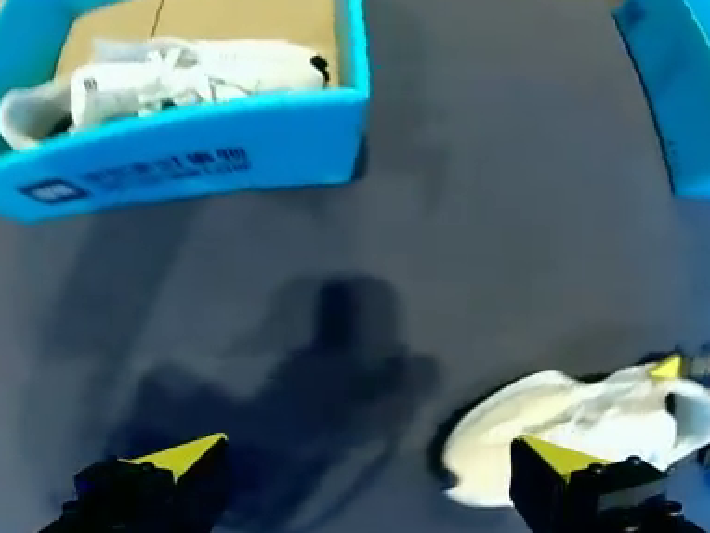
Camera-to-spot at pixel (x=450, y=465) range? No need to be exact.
In camera coordinates, the spot at pixel (x=450, y=465) has a depth of 11 inches.
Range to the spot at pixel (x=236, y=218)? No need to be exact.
The distance from the camera to the spot at pixel (x=236, y=218) is 13 inches.
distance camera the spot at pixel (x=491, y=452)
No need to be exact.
The picture puts the spot at pixel (x=491, y=452) at a depth of 10 inches.
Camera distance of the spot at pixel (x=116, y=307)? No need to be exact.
The camera's distance to the spot at pixel (x=116, y=307) comes out to 12 inches.
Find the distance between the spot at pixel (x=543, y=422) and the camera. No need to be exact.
The camera is separated from the spot at pixel (x=543, y=422) by 11 inches.
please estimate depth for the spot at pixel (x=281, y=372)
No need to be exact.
The distance between the lens and the spot at pixel (x=281, y=372) is 13 inches.
